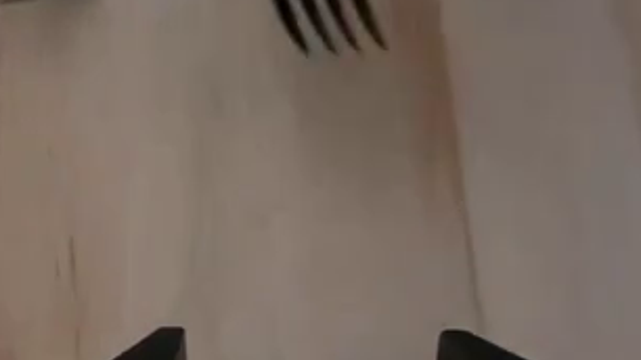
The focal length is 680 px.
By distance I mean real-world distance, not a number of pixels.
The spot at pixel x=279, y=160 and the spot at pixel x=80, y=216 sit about 2.3 inches from each other.
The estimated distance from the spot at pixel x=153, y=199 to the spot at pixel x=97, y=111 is 1.4 inches.
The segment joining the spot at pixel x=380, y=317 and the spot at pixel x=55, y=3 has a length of 5.6 inches.
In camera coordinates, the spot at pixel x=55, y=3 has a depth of 8.5 inches.
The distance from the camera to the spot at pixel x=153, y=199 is 7.4 inches.
